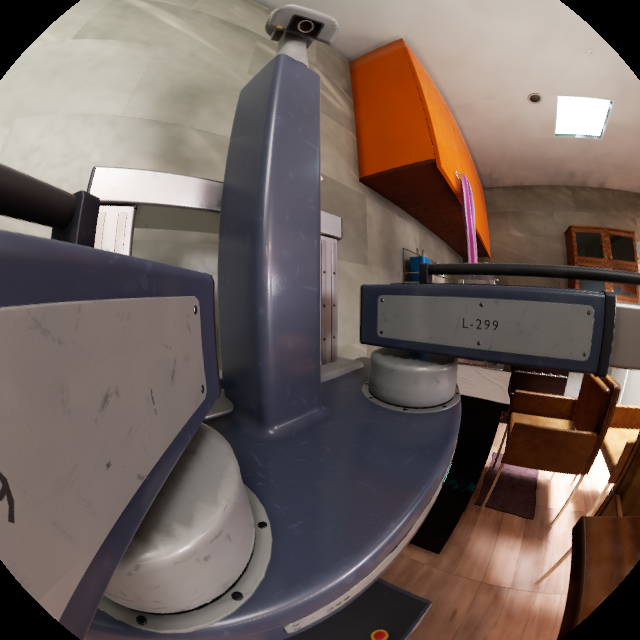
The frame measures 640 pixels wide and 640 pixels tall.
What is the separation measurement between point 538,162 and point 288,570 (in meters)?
2.854

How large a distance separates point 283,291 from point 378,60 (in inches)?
53.92

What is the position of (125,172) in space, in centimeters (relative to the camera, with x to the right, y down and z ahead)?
(-22.0, -16.7, 17.2)

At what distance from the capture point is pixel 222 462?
0.327ft

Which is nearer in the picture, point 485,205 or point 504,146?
point 504,146

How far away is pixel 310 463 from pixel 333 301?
310mm

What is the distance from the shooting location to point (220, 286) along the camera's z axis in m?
0.264

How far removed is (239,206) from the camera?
8.86 inches

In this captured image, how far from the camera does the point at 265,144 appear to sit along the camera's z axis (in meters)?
0.191

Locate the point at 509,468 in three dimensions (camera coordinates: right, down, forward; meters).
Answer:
(1.315, 1.031, 1.075)

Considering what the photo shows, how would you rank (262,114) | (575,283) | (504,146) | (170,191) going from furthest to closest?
(575,283) > (504,146) > (170,191) > (262,114)

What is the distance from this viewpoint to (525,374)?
1523mm

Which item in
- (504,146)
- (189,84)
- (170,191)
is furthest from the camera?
(504,146)

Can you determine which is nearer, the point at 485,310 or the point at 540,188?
the point at 485,310

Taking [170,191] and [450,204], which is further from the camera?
[450,204]

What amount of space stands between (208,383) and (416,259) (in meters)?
1.198

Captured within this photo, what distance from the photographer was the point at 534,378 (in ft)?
4.786

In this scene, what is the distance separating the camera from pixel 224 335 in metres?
0.265

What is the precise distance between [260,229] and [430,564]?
4.406 ft

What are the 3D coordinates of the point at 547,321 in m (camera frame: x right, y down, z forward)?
(0.229, 0.002, 0.165)

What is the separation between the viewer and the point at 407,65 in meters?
0.582

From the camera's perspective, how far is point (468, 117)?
3.459 ft

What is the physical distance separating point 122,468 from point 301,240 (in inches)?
8.91
